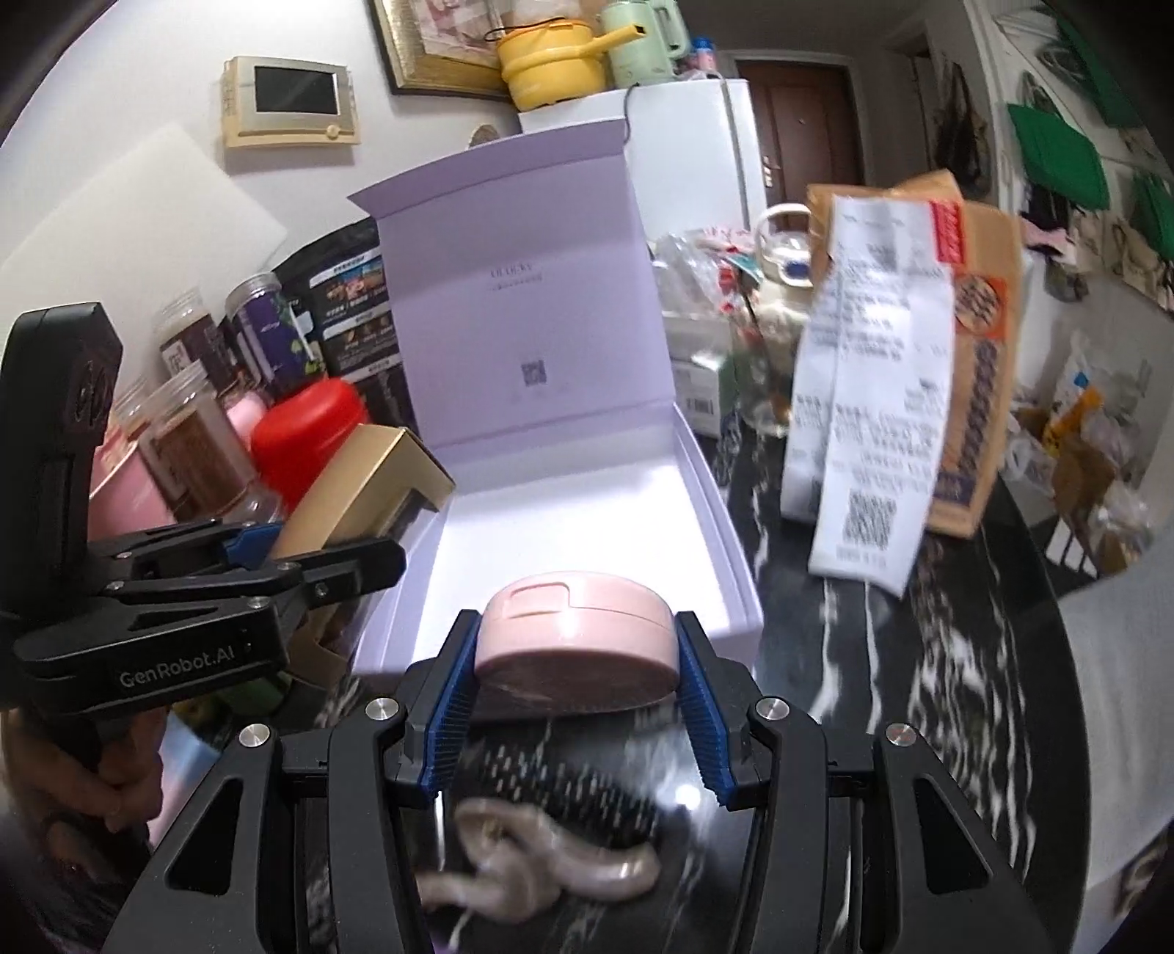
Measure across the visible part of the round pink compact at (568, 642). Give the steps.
Real size ≈ 4.6 cm
Endpoints: (476, 647), (676, 638)
Apparent size = √((676 − 476)² + (647 − 638)²) = 200 px
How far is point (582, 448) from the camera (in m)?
0.384
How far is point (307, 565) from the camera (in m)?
0.123
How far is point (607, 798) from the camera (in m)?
0.173
